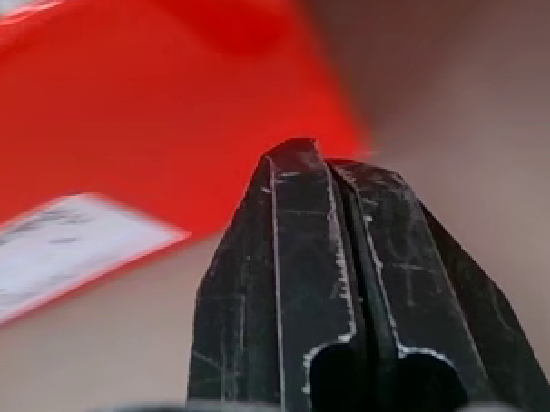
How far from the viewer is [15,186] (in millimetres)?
98

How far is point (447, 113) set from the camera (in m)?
0.124

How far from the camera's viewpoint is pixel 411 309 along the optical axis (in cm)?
6.4

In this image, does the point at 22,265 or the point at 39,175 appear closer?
the point at 39,175

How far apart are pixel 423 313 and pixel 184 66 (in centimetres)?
4.3

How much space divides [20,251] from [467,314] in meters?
0.075

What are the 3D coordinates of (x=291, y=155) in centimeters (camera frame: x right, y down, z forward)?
(0.2, -0.6, 8.5)

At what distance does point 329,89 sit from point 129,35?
32mm

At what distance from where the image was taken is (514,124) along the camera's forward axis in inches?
4.77

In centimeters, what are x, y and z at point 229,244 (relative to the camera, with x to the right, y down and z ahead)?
(-0.5, 0.4, 7.4)

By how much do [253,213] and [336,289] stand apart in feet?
0.049

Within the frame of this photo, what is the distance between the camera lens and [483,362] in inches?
2.44

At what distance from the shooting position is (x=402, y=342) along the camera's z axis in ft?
0.201

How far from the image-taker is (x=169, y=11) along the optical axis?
79 mm

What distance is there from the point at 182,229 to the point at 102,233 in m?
0.015

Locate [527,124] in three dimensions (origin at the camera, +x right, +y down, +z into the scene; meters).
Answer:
(0.043, -0.014, 0.121)

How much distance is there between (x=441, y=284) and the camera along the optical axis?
67 millimetres

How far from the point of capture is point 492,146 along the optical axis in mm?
121
